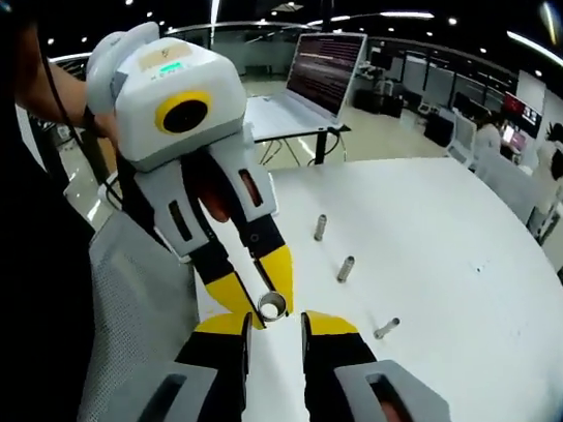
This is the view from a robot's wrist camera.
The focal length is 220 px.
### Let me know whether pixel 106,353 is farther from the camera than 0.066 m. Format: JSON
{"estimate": true}

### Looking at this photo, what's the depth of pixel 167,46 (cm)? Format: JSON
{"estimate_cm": 7.5}

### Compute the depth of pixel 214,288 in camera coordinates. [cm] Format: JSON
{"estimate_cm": 12.4}

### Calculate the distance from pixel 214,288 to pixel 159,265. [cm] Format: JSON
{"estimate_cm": 21.7}

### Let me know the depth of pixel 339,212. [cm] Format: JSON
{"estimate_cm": 47.7}

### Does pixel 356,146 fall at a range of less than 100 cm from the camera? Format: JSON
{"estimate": false}

